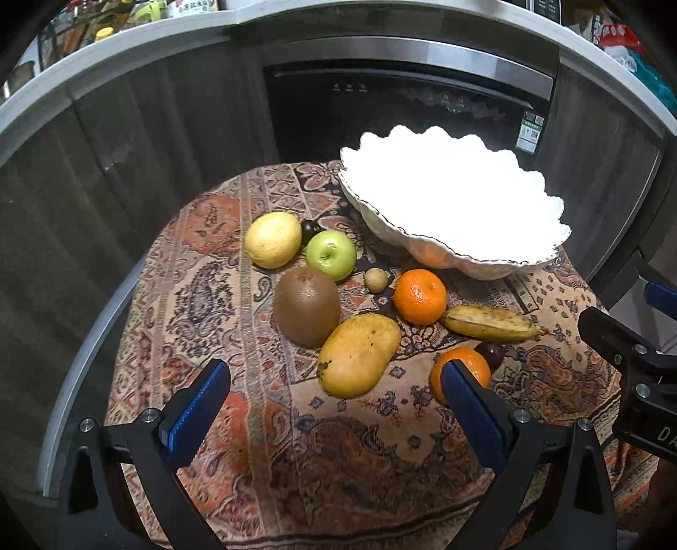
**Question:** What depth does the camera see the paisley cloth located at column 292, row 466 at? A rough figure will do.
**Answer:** 15 cm

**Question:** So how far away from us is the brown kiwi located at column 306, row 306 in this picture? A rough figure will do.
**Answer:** 18 cm

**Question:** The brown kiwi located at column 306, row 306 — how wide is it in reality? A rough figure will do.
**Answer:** 5 cm

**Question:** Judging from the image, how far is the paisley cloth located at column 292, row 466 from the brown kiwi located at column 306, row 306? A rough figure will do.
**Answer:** 12 cm

